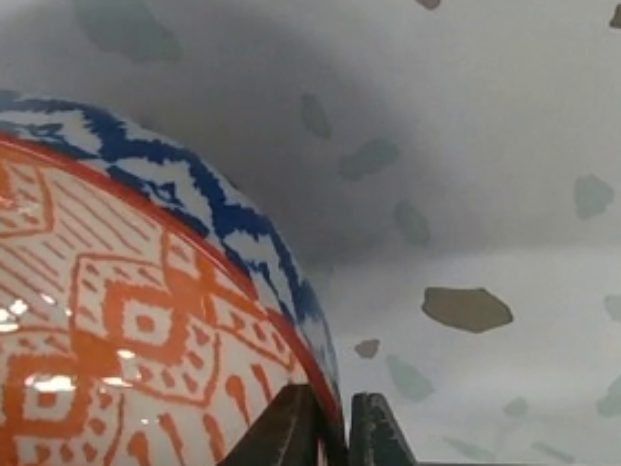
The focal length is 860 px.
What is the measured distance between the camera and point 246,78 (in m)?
0.155

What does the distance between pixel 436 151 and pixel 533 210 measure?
0.068 ft

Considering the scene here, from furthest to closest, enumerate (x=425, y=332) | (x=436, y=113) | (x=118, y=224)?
(x=425, y=332), (x=118, y=224), (x=436, y=113)

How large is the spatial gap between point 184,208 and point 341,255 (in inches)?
2.48

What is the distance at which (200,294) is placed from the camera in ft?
0.559

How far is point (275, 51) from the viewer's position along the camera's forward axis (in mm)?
149

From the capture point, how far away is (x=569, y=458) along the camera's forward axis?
202 millimetres

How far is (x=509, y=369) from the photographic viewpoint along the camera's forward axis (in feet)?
0.612

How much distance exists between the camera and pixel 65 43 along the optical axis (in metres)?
0.165

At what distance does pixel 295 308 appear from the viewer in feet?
0.429

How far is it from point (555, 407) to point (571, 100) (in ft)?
0.276

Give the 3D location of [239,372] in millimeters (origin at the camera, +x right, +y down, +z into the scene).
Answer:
(-14, 28, 176)

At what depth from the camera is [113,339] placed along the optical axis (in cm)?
18.4

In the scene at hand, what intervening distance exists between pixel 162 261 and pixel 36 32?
0.049 metres

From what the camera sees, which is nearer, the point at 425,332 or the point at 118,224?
the point at 118,224

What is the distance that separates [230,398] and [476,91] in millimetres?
83

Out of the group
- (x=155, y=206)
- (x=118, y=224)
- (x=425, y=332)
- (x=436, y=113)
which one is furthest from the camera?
(x=425, y=332)

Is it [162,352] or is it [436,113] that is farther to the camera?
[162,352]

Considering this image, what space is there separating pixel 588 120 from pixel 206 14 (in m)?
0.066

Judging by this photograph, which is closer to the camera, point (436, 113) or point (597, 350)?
point (436, 113)

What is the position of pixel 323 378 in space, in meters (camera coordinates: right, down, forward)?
(0.002, 0.022, 0.131)

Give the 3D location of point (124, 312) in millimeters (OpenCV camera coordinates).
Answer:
(-38, 16, 180)

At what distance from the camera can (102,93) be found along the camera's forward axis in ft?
0.562
